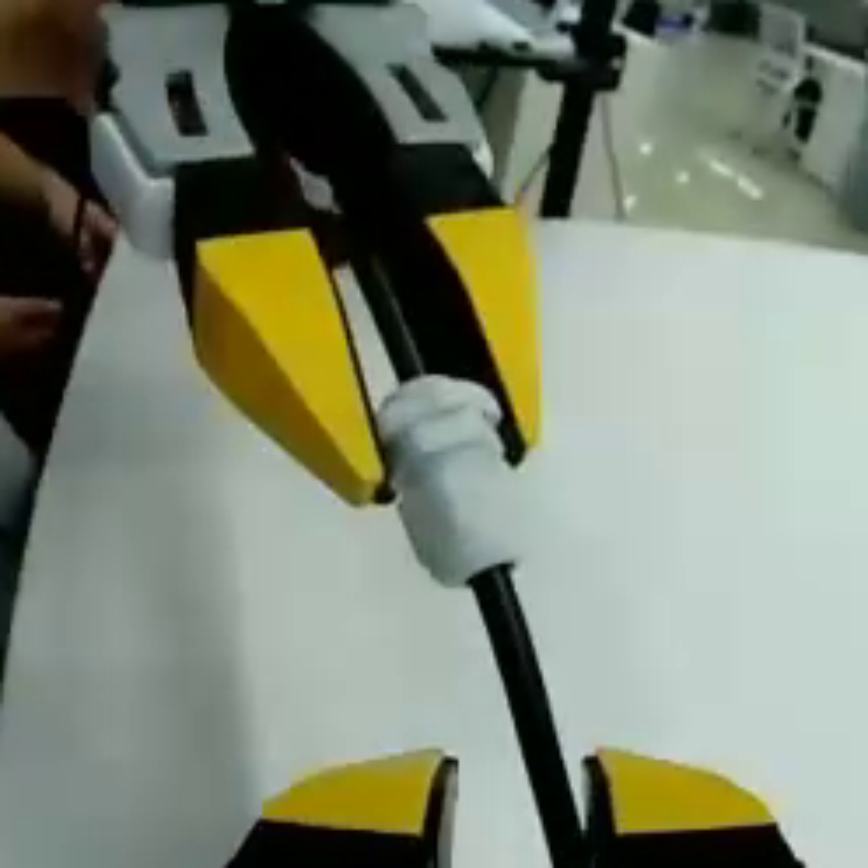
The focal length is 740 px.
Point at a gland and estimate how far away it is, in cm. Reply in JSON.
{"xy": [442, 463], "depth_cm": 10.8}
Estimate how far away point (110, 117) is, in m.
0.13
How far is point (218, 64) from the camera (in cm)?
14.2
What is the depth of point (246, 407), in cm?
11.8
